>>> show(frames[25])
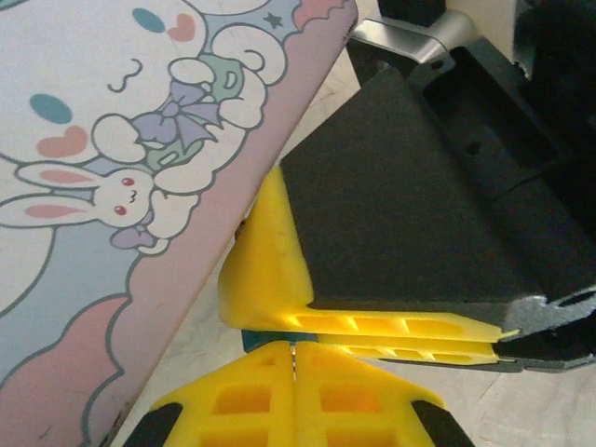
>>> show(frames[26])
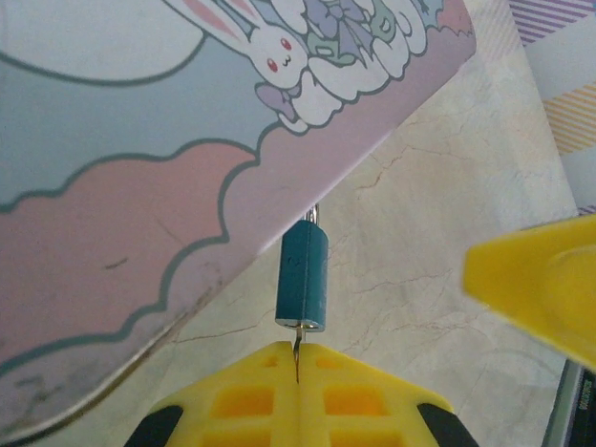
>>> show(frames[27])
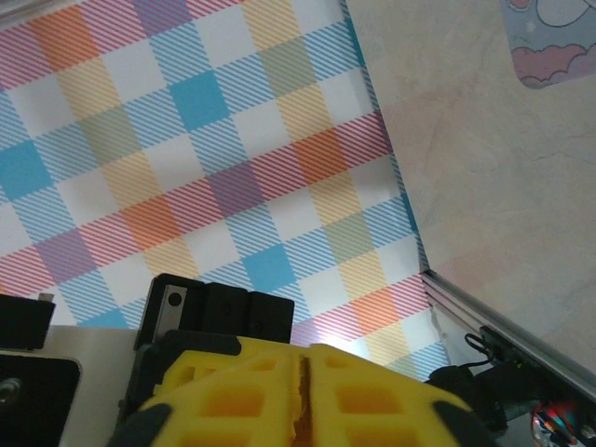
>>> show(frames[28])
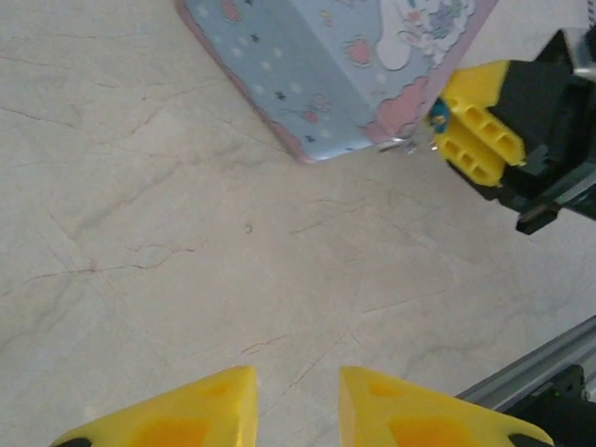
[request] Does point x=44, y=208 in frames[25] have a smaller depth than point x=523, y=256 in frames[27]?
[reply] Yes.
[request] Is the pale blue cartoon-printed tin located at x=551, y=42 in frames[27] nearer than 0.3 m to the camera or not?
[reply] Yes.
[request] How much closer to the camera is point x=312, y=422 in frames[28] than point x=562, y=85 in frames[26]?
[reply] 0.267 m.
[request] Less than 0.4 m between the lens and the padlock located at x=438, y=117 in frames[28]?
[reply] Yes.
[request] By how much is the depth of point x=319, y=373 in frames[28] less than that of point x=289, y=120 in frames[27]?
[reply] 0.400 m.
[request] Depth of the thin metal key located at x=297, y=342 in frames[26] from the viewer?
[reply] About 0.090 m.
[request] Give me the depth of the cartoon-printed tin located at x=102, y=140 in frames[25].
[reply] About 0.068 m.
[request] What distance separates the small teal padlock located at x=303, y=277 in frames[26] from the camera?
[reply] About 0.087 m.
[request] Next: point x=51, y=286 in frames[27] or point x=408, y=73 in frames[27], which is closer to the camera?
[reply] Point x=408, y=73 in frames[27].
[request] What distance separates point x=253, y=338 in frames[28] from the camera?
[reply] About 0.261 m.
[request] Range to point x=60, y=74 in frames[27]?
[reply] About 0.637 m.
